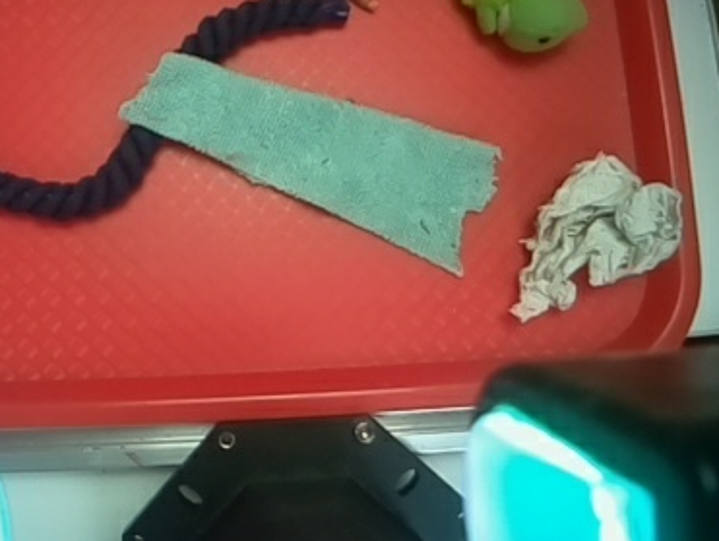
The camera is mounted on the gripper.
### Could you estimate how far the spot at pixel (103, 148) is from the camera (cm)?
27.7 cm

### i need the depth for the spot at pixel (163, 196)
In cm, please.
28.1 cm

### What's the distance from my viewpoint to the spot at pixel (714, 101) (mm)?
336 mm

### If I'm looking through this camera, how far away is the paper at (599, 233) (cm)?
29.3 cm

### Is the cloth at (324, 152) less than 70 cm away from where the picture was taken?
yes

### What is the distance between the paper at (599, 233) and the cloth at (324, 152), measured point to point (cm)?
12.4 cm

